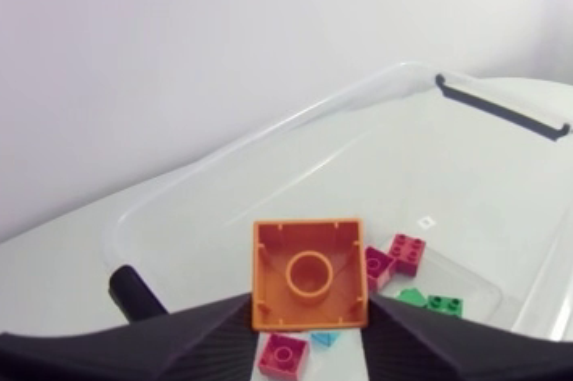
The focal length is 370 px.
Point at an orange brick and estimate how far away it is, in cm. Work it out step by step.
Position in the image: (310, 276)
Edge pixels: (253, 276), (366, 274)
Size in pixels = √((366 - 253)² + (276 - 274)²) = 113 px
True size ≈ 3.1 cm
Depth = focal length × true size / size in pixels = 370 × 3.1 / 113 = 10.2 cm
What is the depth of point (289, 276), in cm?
9.6
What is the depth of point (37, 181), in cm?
40.9
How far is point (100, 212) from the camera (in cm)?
44.3
